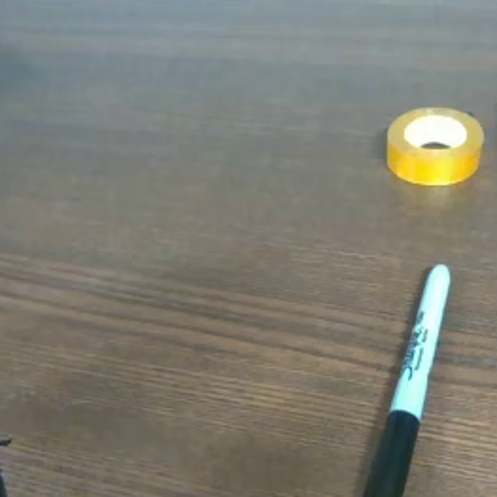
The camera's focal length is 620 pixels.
Prompt: How wide do my fingers need to spread to hold the tape roll?
Response: 0.052 m

